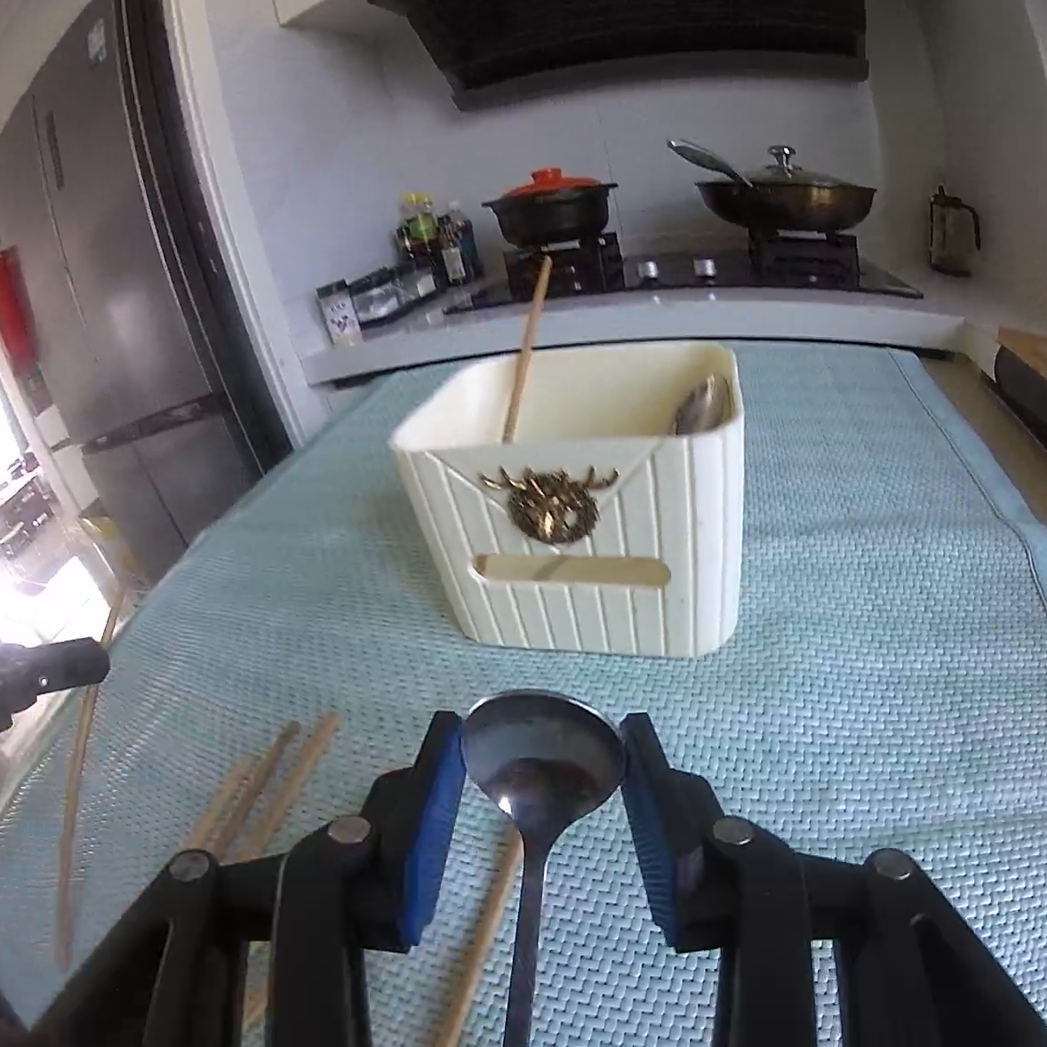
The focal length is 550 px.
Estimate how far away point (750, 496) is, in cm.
37.1
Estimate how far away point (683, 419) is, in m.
0.290
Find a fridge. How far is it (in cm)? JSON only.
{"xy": [149, 369], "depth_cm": 86.3}
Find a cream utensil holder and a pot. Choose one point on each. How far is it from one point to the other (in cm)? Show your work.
Cream utensil holder: pixel (594, 533), depth ~ 23.3 cm
Pot: pixel (555, 209), depth ~ 77.6 cm
Offset in the image plane ~ 61.3 cm
Depth offset = 77.6 - 23.3 = 54.3 cm
Distance = sqrt(offset in the image plane**2 + depth offset**2) = sqrt(61.3**2 + 54.3**2) = 81.9 cm
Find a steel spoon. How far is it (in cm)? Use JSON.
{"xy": [539, 754], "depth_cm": 12.3}
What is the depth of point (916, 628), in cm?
25.0
